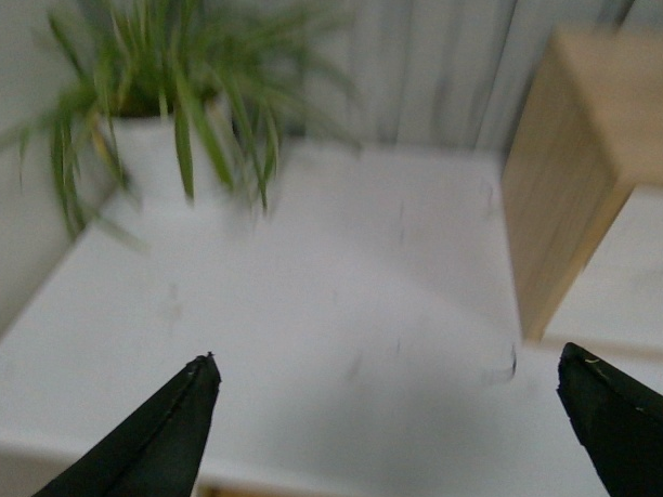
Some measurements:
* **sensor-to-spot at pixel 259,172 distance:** 569 mm.
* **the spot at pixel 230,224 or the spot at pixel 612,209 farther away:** The spot at pixel 230,224.
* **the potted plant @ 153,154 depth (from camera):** 484 mm.
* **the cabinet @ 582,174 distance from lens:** 324 mm.
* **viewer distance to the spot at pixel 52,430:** 376 mm.
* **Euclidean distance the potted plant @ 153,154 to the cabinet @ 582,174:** 423 mm.
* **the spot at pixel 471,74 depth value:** 548 mm.
